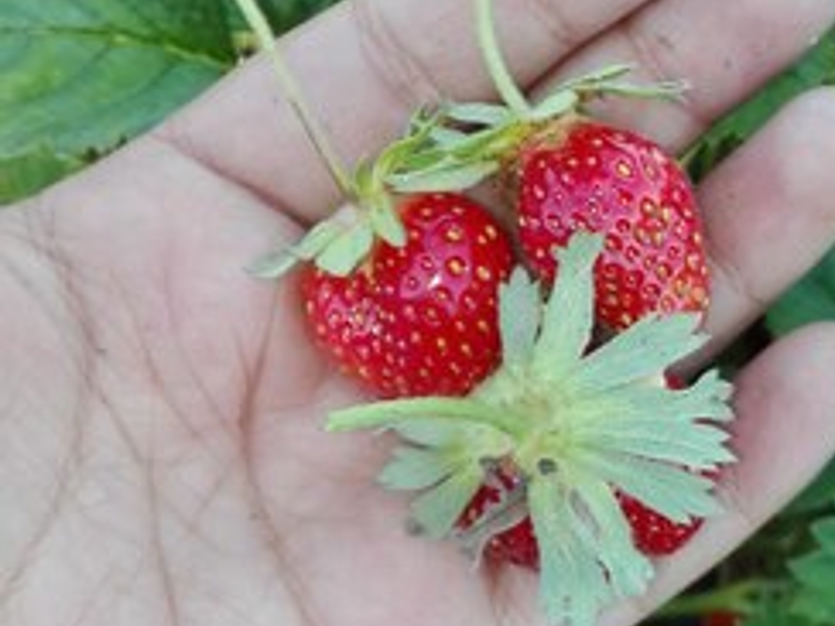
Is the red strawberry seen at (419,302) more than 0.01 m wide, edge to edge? yes
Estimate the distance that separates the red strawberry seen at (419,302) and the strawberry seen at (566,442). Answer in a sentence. The strawberry seen at (566,442) lies at a distance from the red strawberry seen at (419,302) of about 0.037 m.
